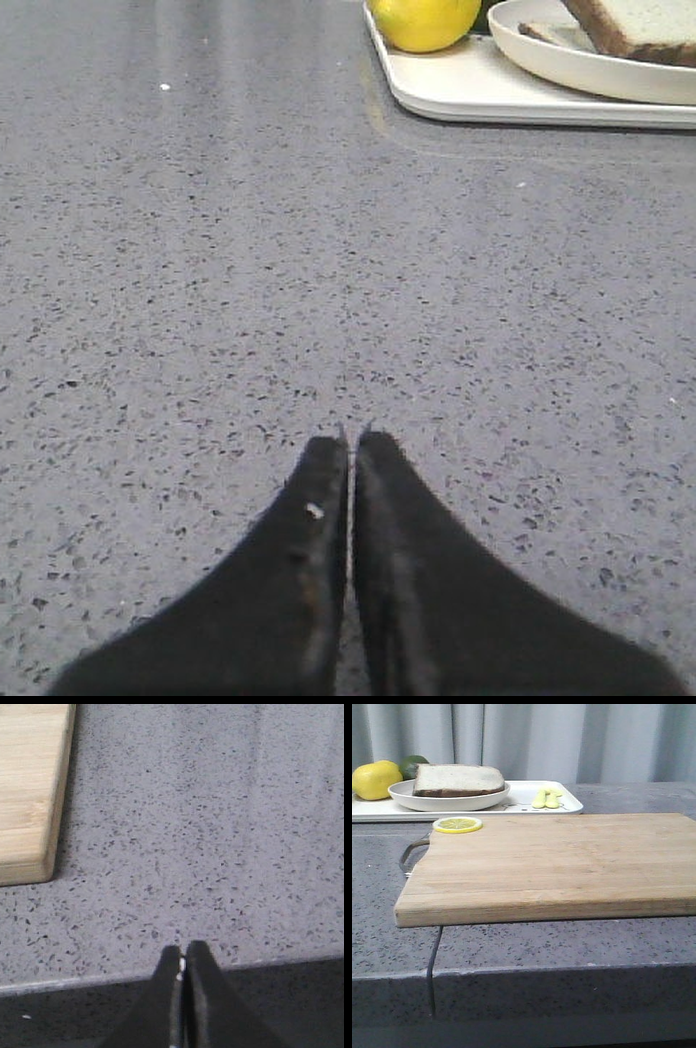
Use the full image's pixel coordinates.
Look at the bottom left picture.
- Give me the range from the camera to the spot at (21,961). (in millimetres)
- Roughly 159 millimetres from the viewpoint.
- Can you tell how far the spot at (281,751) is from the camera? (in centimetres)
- Estimated at 27.7 centimetres.
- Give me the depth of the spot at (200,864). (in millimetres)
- The spot at (200,864) sits about 196 millimetres away.
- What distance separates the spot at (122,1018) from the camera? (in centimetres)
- 16.3 centimetres.
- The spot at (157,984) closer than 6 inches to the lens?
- yep
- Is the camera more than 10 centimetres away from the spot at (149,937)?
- yep
